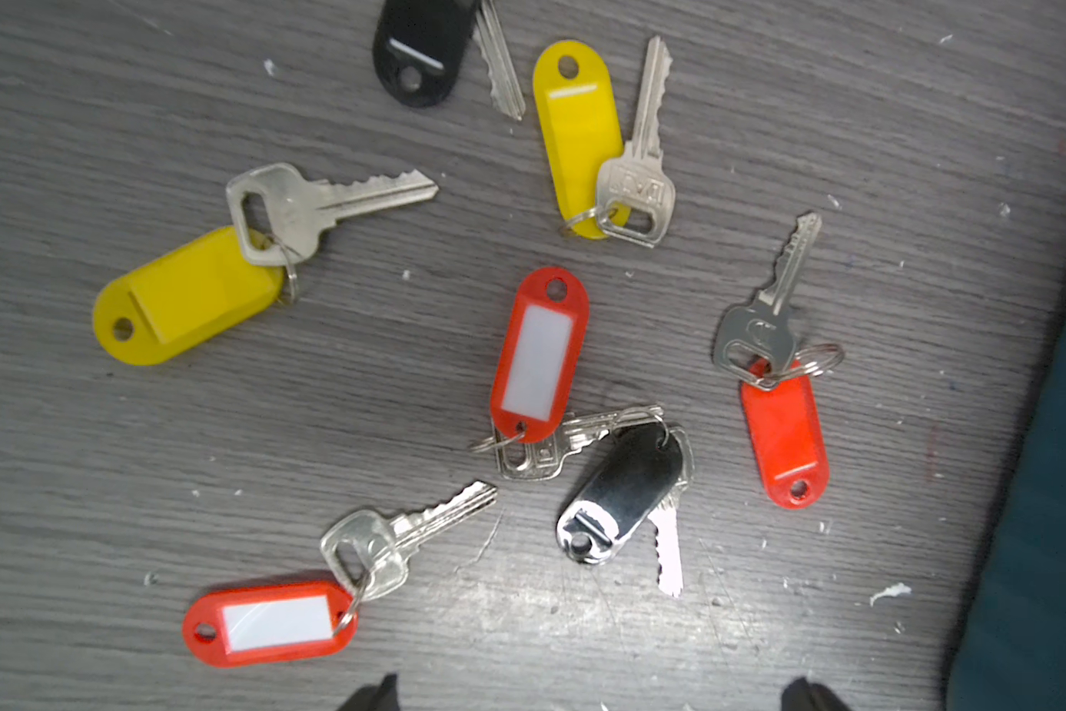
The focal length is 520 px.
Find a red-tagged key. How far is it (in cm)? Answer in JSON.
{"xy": [549, 319], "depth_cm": 14.9}
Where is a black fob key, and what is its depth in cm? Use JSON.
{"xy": [426, 21], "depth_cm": 13.5}
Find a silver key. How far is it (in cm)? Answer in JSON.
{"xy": [308, 207], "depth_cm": 13.8}
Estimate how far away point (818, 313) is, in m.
0.17
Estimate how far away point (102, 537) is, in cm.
14.5
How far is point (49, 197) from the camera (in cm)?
13.2
